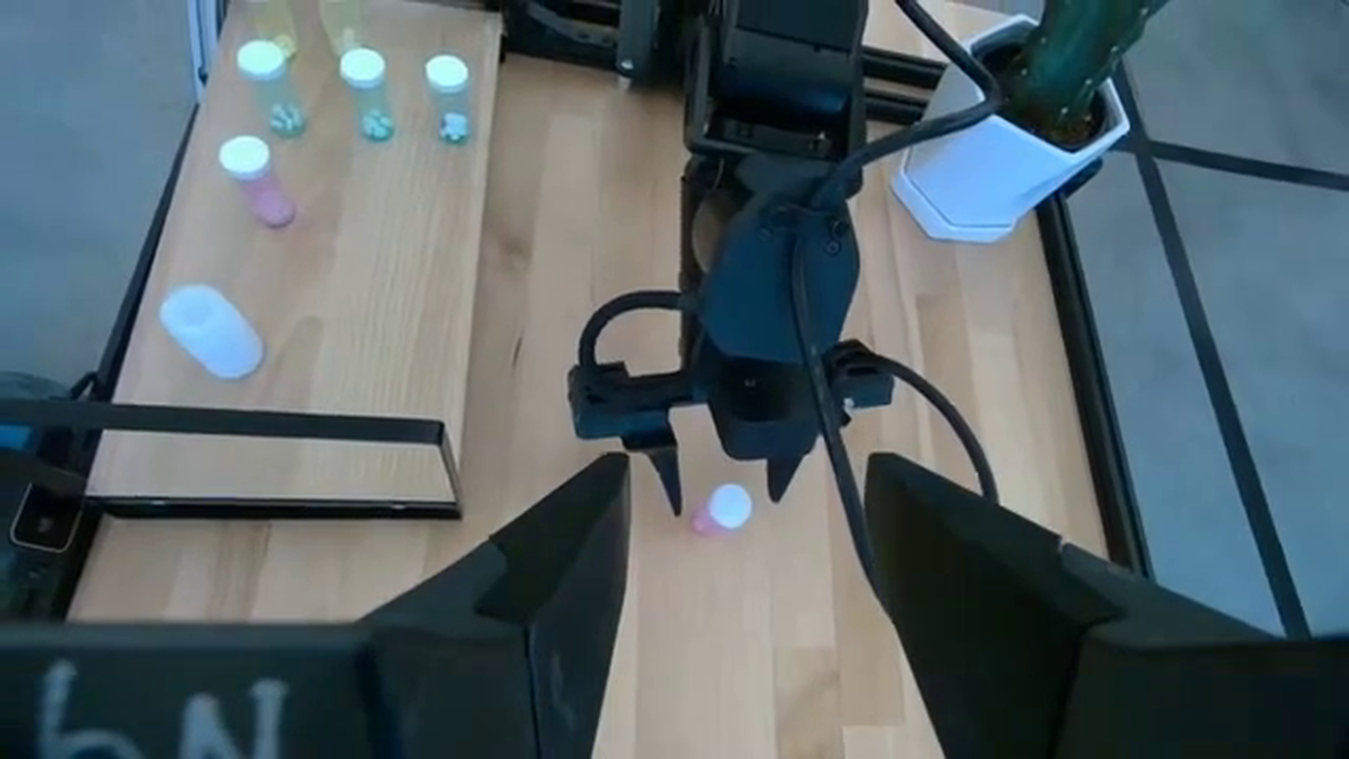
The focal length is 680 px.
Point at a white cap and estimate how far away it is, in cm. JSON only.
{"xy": [447, 70], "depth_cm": 46.9}
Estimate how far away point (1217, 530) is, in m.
1.664
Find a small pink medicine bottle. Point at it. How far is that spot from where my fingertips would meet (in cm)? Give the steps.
Where the fingertips would meet: pixel (738, 489), depth ≈ 10.9 cm
Small pink medicine bottle: pixel (245, 157), depth ≈ 39.6 cm
Forward = object depth − fingertip depth = 39.6 − 10.9 = 28.7 cm
Right of the fingertips ≈ -26.2 cm
Down from the fingertips ≈ -14.6 cm
Distance = √(forward² + right² + down²) = √(28.7² + (-26.2)² + (-14.6)²) = 41.5 cm
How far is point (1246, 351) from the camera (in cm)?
191.8
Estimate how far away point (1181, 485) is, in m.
1.688
